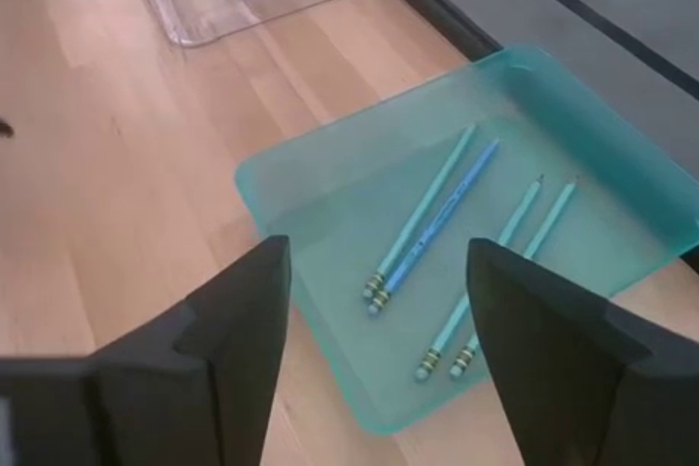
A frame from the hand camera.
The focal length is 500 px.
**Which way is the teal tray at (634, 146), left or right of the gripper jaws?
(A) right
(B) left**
A

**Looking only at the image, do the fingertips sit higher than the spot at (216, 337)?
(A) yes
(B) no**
A

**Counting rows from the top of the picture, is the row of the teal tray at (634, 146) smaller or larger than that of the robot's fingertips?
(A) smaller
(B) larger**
A

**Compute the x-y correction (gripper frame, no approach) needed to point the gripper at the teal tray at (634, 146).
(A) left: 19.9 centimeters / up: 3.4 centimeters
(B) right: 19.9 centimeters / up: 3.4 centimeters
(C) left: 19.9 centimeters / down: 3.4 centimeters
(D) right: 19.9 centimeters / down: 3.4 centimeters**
D

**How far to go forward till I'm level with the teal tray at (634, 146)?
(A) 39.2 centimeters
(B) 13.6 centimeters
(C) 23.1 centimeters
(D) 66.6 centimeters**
C

